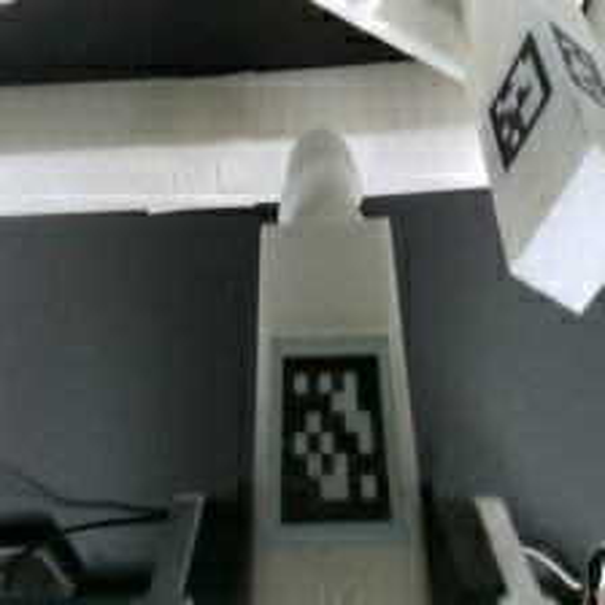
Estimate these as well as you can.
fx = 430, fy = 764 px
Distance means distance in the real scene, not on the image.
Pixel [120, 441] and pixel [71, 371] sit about 56 mm from each other.
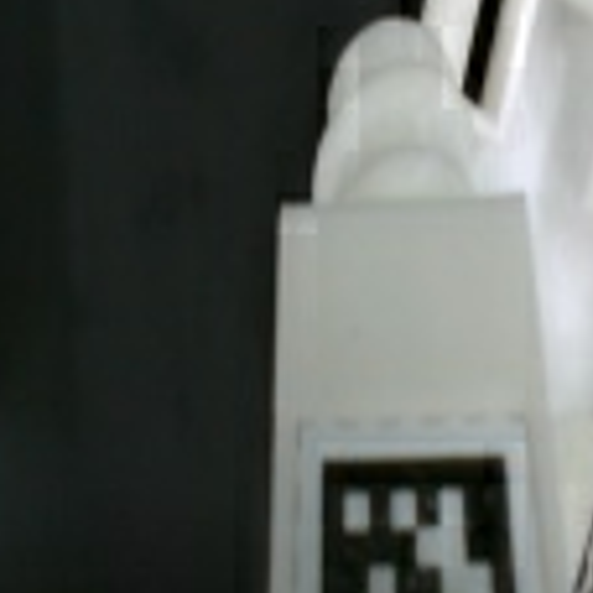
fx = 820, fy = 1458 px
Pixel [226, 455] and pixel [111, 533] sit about 38 mm from each other.
